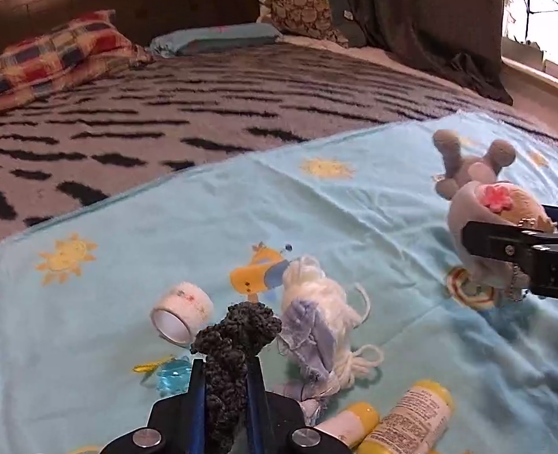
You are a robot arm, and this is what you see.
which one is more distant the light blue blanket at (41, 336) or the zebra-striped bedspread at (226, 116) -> the zebra-striped bedspread
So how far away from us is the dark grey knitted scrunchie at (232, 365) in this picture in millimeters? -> 104mm
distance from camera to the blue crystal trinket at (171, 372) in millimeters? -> 185mm
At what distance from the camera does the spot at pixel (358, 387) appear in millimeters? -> 184mm
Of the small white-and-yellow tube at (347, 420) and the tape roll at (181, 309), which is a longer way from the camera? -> the tape roll
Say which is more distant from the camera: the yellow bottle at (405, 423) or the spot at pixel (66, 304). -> the spot at pixel (66, 304)
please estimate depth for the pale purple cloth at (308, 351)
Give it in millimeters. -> 155mm
